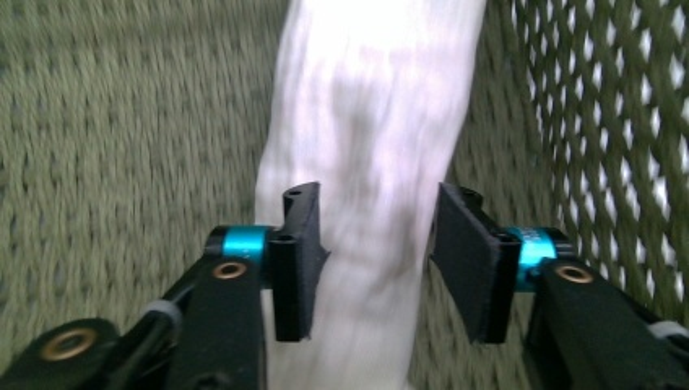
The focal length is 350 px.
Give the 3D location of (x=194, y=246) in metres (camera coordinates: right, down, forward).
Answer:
(-0.064, 0.022, 0.150)

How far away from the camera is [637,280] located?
12.3cm

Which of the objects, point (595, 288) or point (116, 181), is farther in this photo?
point (116, 181)

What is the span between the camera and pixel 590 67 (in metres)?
0.130

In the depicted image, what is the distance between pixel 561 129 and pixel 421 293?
93 millimetres

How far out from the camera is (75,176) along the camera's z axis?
0.500 ft

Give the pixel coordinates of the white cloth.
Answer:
(369,122)

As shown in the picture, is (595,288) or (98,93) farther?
(98,93)

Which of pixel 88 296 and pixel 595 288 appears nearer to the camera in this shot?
pixel 595 288

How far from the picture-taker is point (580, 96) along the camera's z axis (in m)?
0.137

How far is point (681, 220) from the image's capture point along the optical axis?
105mm

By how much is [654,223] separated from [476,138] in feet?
0.241

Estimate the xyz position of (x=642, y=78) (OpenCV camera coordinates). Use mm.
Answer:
(94, -37, 110)

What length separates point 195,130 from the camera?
0.159 meters

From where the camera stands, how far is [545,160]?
6.43 inches

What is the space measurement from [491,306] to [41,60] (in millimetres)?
208

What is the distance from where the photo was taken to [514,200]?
161mm
